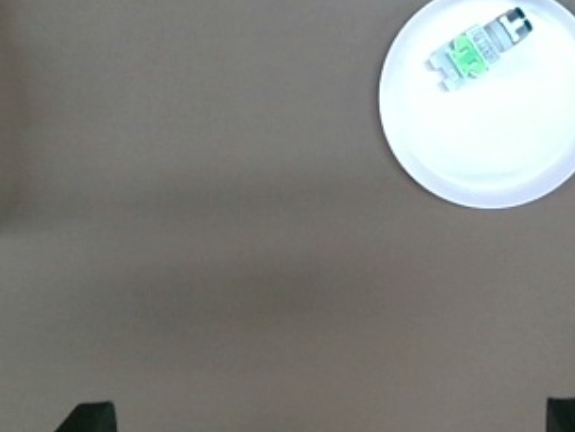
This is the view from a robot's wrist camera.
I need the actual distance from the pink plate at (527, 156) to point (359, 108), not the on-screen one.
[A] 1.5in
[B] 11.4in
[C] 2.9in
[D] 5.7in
[D]
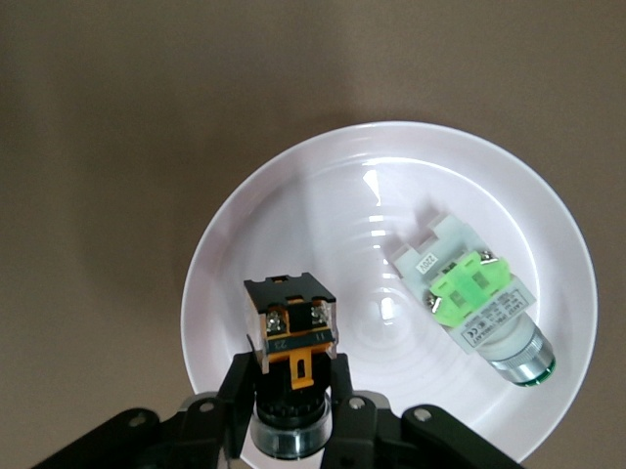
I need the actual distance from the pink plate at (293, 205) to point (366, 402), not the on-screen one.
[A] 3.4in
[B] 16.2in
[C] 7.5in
[A]
